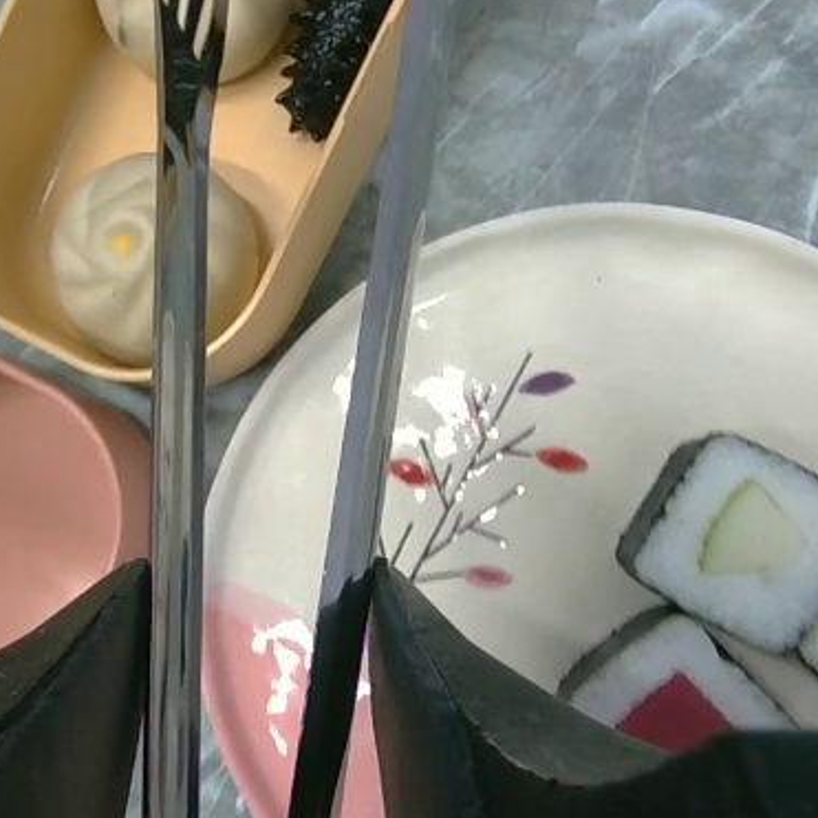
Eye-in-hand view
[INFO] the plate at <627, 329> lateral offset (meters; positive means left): -0.093
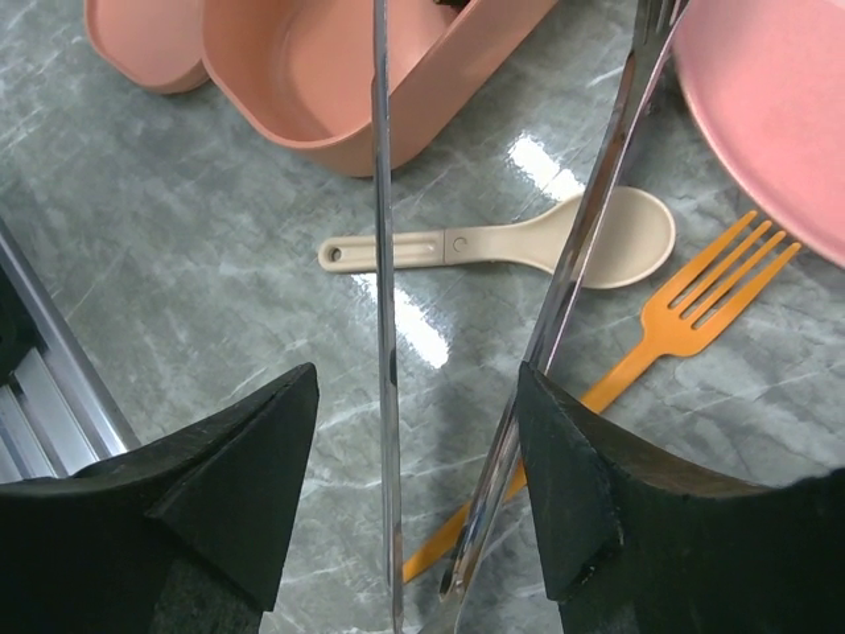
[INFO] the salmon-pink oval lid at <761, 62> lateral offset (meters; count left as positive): -0.106
